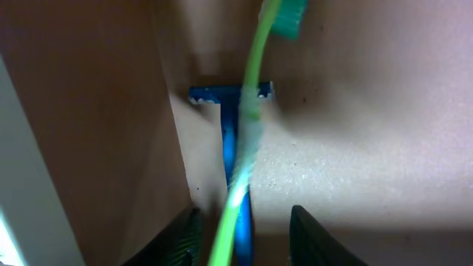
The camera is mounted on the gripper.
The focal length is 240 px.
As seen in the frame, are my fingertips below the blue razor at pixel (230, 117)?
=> Yes
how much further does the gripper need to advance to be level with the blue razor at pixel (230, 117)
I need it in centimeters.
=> Roughly 3.7 centimetres
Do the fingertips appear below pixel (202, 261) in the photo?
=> No
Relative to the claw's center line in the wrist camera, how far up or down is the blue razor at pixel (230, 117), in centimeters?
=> Up 2.8 centimetres
